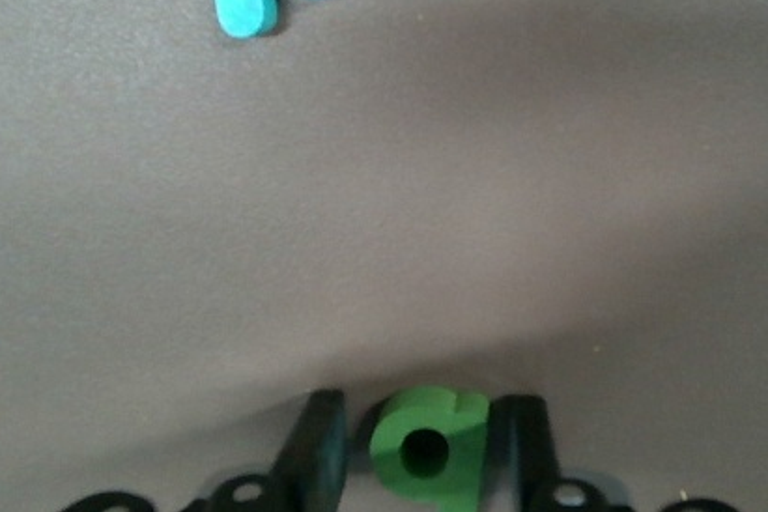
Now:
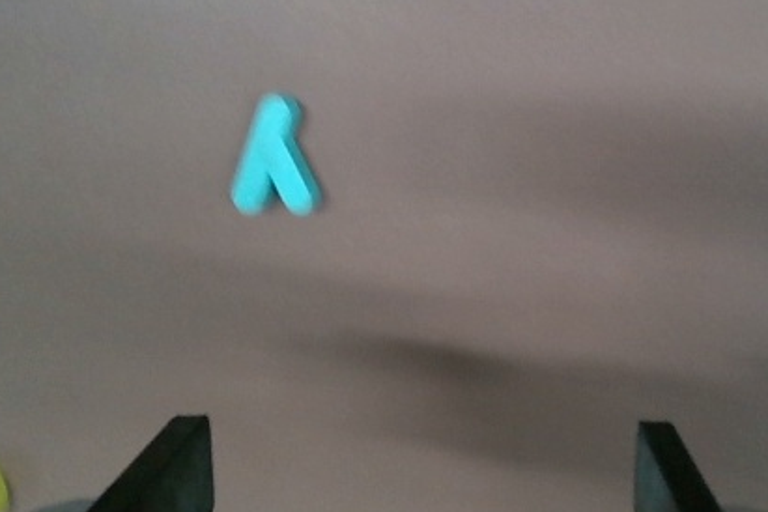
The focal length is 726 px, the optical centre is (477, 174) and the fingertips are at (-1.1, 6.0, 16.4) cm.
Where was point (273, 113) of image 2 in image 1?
out of view
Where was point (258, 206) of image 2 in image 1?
[262, 15]
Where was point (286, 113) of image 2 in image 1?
out of view
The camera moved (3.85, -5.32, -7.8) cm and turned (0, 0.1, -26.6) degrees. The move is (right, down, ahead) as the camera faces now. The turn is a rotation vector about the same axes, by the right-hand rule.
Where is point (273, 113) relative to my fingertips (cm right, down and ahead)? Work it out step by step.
Same point in image 1: out of view, so can't triangulate
Depth ≈ 20.1 cm
Right of the camera = (x − centre x) × depth ÷ focal length = (273 − 477) × 20.1 ÷ 726 = -5.6 cm
Down from the camera = (y − centre y) × depth ÷ focal length = (113 − 174) × 20.1 ÷ 726 = -1.7 cm
Offset = (right, down, depth) − fingertips = (-5.6, -1.7, 20.1) − (-1.1, 6.0, 16.4) = (-4.5, -7.7, 3.7) cm
Between the fingers? no
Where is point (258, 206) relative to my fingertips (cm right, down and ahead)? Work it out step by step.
Same point in image 1: (262, 15)
Lens distortion: small
With the camera's turn undone = (262, 15) rotated by (0, -0.1, 26.6) degrees = (355, -65)
Disparity in y = -65 − 206 = -271 px
Pixels from centre = -65 − 174 = -239 px
Depth = (focal length × move down − pixels from centre × move ahead) ÷ disparity = (726 × (-5.32) − (-239) × (-7.8)) ÷ (-271) = (-3862.32 − 1864.2) ÷ (-271) = -5726.52 ÷ (-271) = 21.1 cm
Right of the camera = (x − centre x) × depth ÷ focal length = (258 − 477) × 21.1 ÷ 726 = -6.4 cm
Down from the camera = (y − centre y) × depth ÷ focal length = (206 − 174) × 21.1 ÷ 726 = 0.9 cm
Offset = (right, down, depth) − fingertips = (-6.4, 0.9, 21.1) − (-1.1, 6.0, 16.4) = (-5.3, -5.1, 4.7) cm
Between the fingers? no
